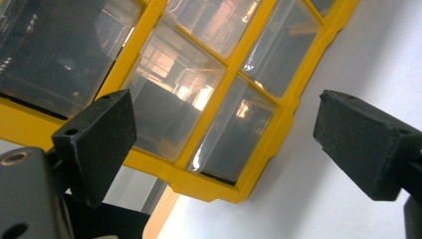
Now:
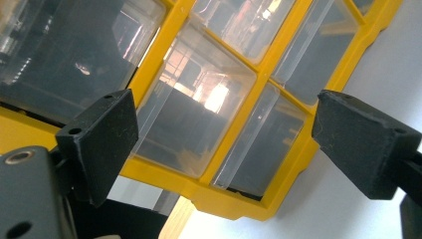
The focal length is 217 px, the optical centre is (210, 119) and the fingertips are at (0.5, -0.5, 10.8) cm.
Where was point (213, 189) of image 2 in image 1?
[188, 172]
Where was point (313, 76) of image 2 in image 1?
[279, 70]
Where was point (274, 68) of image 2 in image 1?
[242, 62]
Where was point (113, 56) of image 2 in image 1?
[94, 51]
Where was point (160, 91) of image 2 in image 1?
[135, 81]
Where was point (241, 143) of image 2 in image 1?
[214, 132]
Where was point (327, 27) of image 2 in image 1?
[294, 28]
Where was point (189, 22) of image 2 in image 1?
[162, 19]
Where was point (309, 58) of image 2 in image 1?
[275, 54]
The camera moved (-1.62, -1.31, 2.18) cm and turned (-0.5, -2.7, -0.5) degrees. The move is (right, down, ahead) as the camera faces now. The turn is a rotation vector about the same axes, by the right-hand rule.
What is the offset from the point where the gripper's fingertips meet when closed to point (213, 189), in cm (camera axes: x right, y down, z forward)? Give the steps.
Match in image 1: (188, 172)
Lens distortion: small
Without the rotation = (188, 172) rotated by (0.5, 2.7, 0.5) degrees = (198, 170)
Disparity in y = 170 - 189 = -19 px
Pixels from centre = 170 - 119 = 51 px
Depth = (focal length × move down - pixels from centre × move ahead) / disparity = (217 × (-1.31) - 51 × 2.18) / (-19) = (-284.27 - 111.18) / (-19) = -395.45 / (-19) = 20.8 cm
Right of the camera = (x - centre x) × depth / focal length = (213 - 210) × 20.8 / 217 = 0.3 cm
Down from the camera = (y - centre y) × depth / focal length = (189 - 119) × 20.8 / 217 = 6.7 cm
From the fingertips = (right, down, depth) - fingertips = (0.3, 6.7, 20.8) - (0.5, -0.5, 10.8) = (-0.2, 7.2, 10.0) cm
Would closing now pinch that exact spot? no
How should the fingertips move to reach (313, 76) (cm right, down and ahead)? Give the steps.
Match in image 1: (279, 70)
Lens distortion: small
Without the rotation = (279, 70) rotated by (0.5, 2.7, 0.5) degrees = (291, 68)
Disparity in x = 291 - 313 = -22 px
Pixels from centre = 291 - 210 = 81 px
Depth = (focal length × move right - pixels from centre × move ahead) / disparity = (217 × (-1.62) - 81 × 2.18) / (-22) = (-351.54 - 176.58) / (-22) = -528.12 / (-22) = 24.0 cm
Right of the camera = (x - centre x) × depth / focal length = (313 - 210) × 24.0 / 217 = 11.4 cm
Down from the camera = (y - centre y) × depth / focal length = (76 - 119) × 24.0 / 217 = -4.8 cm
From the fingertips = (right, down, depth) - fingertips = (11.4, -4.8, 24.0) - (0.5, -0.5, 10.8) = (10.9, -4.3, 13.2) cm
Would closing now pinch that exact spot? no
